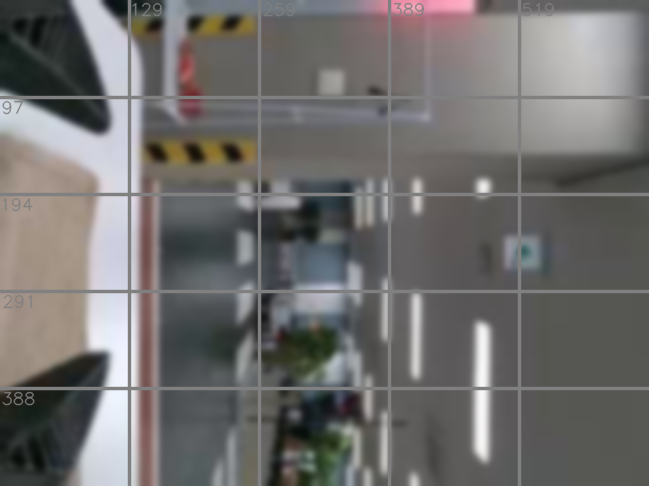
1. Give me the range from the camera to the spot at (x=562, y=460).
2.89 m.
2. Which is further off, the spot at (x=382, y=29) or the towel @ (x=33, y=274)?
The spot at (x=382, y=29).
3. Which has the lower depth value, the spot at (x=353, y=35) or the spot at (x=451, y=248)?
The spot at (x=353, y=35).
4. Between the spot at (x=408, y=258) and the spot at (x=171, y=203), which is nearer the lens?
The spot at (x=171, y=203).
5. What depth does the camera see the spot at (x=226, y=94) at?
2.09 m.
